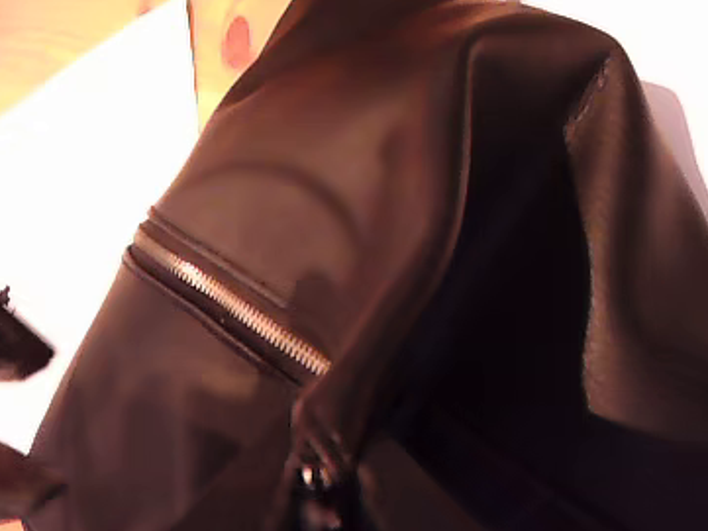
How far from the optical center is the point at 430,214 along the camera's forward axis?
0.476ft

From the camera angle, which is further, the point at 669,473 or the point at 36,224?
the point at 36,224

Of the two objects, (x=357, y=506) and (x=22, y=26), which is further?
(x=22, y=26)

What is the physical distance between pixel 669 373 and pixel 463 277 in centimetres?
5.3

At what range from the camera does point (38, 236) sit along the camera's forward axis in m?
0.422

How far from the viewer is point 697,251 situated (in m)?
0.186

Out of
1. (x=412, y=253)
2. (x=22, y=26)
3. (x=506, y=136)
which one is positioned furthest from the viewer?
(x=22, y=26)

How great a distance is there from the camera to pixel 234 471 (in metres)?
0.107

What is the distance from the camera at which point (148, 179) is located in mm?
382

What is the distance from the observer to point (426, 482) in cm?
10.5

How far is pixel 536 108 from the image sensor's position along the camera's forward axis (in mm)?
175

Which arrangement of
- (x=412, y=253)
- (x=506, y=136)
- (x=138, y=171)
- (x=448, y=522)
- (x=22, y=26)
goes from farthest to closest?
(x=22, y=26), (x=138, y=171), (x=506, y=136), (x=412, y=253), (x=448, y=522)

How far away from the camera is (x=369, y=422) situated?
118mm

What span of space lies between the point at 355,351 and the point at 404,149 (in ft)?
0.148

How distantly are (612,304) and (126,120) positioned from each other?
0.287 m

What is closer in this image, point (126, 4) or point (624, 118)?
point (624, 118)

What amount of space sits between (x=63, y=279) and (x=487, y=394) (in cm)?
29.1

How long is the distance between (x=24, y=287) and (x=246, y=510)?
1.160 ft

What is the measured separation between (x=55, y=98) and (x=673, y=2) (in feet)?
0.993

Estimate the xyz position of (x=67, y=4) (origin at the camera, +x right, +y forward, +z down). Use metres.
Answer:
(-0.149, 0.455, -0.136)

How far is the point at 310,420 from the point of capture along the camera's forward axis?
0.386ft

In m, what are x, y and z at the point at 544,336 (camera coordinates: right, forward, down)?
(0.035, 0.164, 0.013)

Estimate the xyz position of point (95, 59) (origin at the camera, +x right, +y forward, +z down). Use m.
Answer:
(-0.127, 0.429, -0.101)
